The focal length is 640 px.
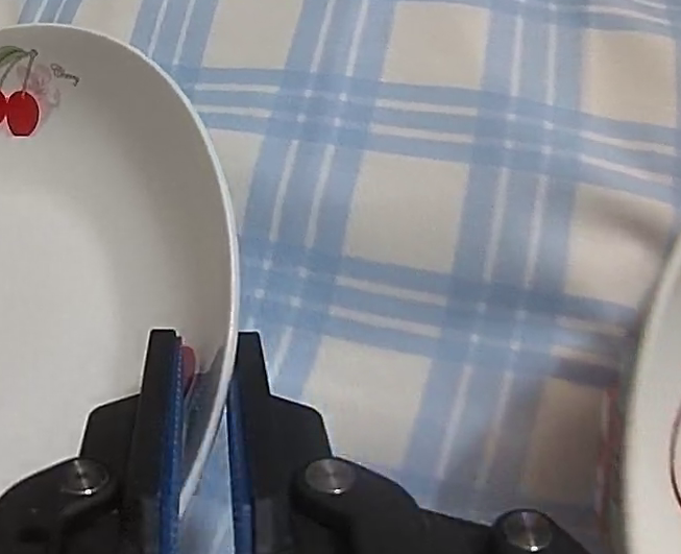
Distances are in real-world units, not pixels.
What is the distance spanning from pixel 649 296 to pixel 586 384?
27mm

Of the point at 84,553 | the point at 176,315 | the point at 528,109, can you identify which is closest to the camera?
the point at 84,553

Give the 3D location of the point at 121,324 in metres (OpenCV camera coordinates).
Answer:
(-0.053, 0.013, 0.152)

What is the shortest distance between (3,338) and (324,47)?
0.125 metres

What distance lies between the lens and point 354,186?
17.0 cm

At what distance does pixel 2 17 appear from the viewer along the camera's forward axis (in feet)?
0.697

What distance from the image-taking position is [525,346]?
0.153 m

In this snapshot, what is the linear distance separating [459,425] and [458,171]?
6.4 cm

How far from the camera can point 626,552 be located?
0.091 metres

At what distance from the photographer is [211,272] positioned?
137 millimetres

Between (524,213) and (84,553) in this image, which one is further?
(524,213)

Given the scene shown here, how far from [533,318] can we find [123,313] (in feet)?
0.331

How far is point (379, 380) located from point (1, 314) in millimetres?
104

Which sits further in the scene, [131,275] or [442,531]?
[131,275]

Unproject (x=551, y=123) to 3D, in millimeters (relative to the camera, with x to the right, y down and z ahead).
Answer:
(58, -39, 164)

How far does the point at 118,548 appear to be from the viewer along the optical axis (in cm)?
7.3

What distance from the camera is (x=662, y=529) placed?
0.457ft

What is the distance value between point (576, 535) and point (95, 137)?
0.162 m

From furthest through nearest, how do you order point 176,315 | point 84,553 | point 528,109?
point 528,109
point 176,315
point 84,553

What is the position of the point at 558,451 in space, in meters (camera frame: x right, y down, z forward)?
(0.053, 0.042, 0.146)

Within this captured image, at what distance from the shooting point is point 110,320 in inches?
6.06

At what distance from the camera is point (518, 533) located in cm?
7.9

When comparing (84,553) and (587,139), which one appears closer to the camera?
(84,553)
